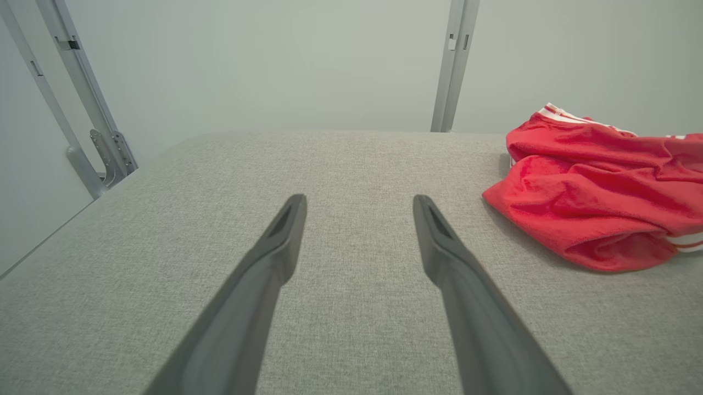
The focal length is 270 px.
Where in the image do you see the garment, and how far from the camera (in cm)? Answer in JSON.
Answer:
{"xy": [598, 198], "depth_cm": 21.3}

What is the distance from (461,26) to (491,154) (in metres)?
0.456

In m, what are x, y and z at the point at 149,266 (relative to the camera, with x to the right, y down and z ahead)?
(-0.175, 0.067, 0.229)

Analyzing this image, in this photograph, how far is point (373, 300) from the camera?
20.3 centimetres

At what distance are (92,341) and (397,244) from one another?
242mm

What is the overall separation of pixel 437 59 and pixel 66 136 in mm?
998

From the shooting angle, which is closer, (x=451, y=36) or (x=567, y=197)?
(x=567, y=197)

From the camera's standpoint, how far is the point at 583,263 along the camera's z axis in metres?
0.212

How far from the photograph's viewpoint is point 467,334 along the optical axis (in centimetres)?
6.2

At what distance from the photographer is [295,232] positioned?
90 mm

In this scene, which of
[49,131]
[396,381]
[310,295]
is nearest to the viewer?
[396,381]

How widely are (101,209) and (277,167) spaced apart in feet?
0.689

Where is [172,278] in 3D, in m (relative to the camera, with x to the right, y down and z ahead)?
(-0.148, 0.074, 0.219)

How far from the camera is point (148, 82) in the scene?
73.7 centimetres

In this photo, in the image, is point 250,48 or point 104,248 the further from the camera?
point 250,48

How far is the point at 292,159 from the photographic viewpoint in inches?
14.74

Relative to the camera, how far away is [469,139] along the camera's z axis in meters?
0.446

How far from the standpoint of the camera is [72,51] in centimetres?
66.7
